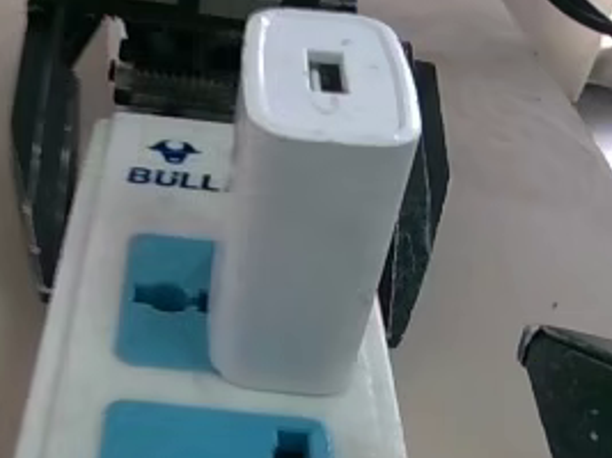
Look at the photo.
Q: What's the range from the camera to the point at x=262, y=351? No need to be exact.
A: 14 centimeters
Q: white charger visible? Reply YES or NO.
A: YES
